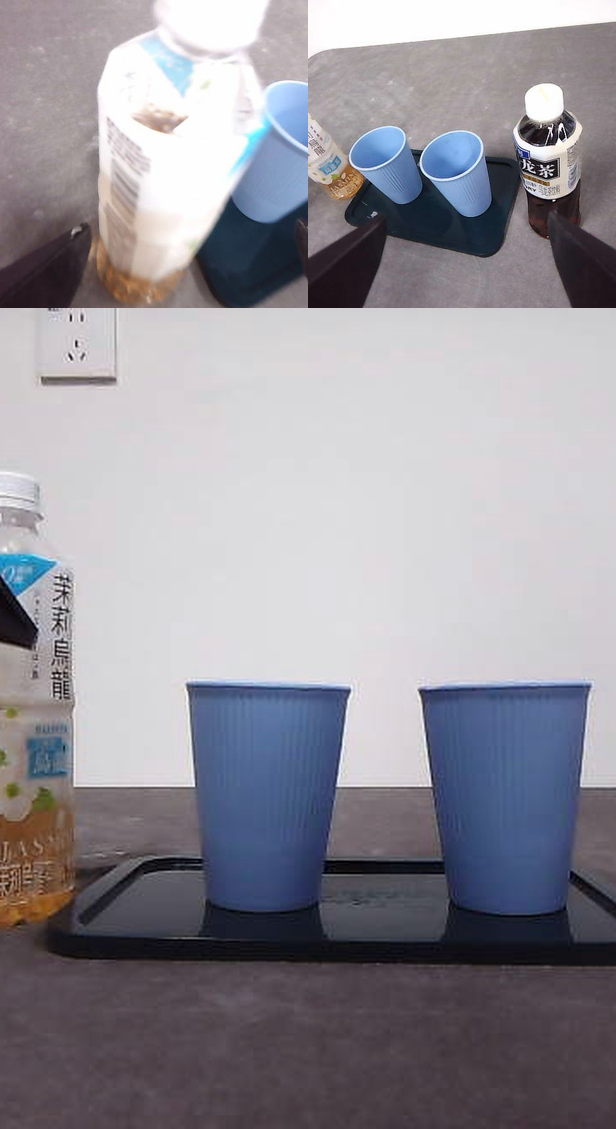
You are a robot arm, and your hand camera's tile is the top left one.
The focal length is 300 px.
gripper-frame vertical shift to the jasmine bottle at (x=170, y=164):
35 millimeters up
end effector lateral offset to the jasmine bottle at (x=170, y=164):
9 millimeters to the left
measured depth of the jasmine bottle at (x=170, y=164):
96 millimeters
